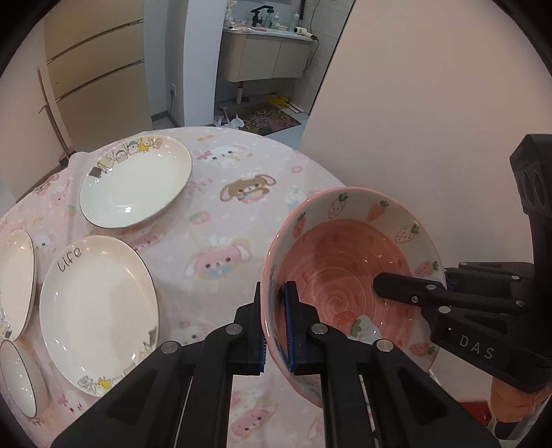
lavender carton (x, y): Not in frame.
closest to lens, the spot at pixel [164, 90] or the spot at pixel [312, 145]: The spot at pixel [312, 145].
pixel of the pink strawberry bowl: [348, 273]
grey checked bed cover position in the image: Can't see any grey checked bed cover.
